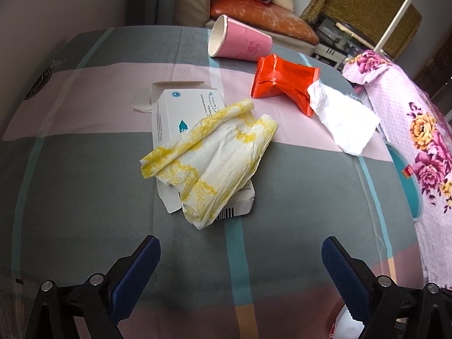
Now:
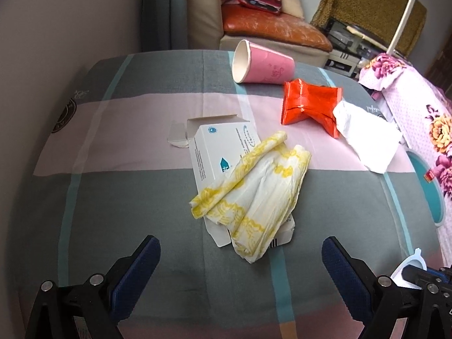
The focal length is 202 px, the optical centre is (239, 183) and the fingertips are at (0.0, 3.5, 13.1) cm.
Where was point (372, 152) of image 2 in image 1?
[347, 133]
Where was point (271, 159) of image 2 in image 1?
[234, 125]
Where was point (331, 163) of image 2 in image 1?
[301, 140]
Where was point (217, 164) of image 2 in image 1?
[175, 126]
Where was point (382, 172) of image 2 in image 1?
[357, 154]
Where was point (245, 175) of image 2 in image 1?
[203, 138]
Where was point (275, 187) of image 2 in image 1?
[234, 152]
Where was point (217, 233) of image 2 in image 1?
[169, 197]
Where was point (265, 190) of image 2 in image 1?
[223, 155]
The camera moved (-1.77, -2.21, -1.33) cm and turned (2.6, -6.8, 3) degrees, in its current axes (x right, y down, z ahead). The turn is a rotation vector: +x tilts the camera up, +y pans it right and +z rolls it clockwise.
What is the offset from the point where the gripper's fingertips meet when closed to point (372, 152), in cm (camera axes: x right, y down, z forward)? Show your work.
Same point in image 1: (347, 133)
Lens distortion: too large to triangulate
Estimated depth ≈ 24.8 cm
Right of the camera ≈ 19.6 cm
Down from the camera ≈ -4.6 cm
Offset = (right, down, depth) - fingertips = (19.6, -4.6, 24.8) - (0.0, 3.5, 13.1) = (19.6, -8.1, 11.7) cm
If I closed now, would that point be between the fingertips? no
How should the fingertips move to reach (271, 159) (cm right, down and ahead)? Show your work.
Same point in image 1: (234, 125)
Lens distortion: small
Without the rotation = (234, 125) rotated by (-2.6, 6.8, -3) degrees = (255, 134)
Parallax in y = 134 - 159 = -25 px
Pixels from centre = 134 - 183 = -49 px
Depth = (focal length · move down - pixels from centre · move ahead) / parallax = (202 · (-2.21) - (-49) · (-1.33)) / (-25) = (-446.42 - 65.17) / (-25) = -511.59 / (-25) = 20.5 cm
Right of the camera = (x - centre x) · depth / focal length = (271 - 239) · 20.5 / 202 = 3.2 cm
Down from the camera = (y - centre y) · depth / focal length = (159 - 183) · 20.5 / 202 = -2.4 cm
Offset = (right, down, depth) - fingertips = (3.2, -2.4, 20.5) - (0.0, 3.5, 13.1) = (3.2, -5.9, 7.4) cm
If I closed now, would that point be between the fingertips? no
